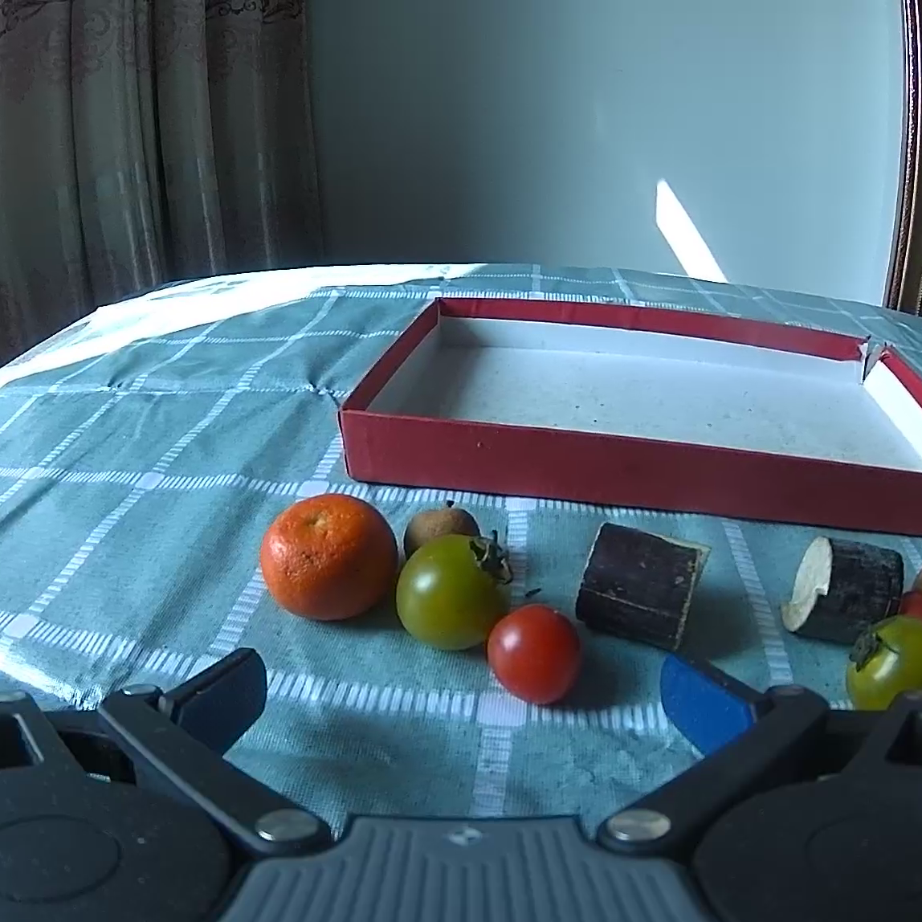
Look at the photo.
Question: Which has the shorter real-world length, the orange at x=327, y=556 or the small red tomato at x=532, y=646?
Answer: The small red tomato.

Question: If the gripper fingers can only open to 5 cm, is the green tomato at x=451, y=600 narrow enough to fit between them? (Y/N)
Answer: Y.

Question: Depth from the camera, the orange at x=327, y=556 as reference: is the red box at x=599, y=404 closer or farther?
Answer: Farther.

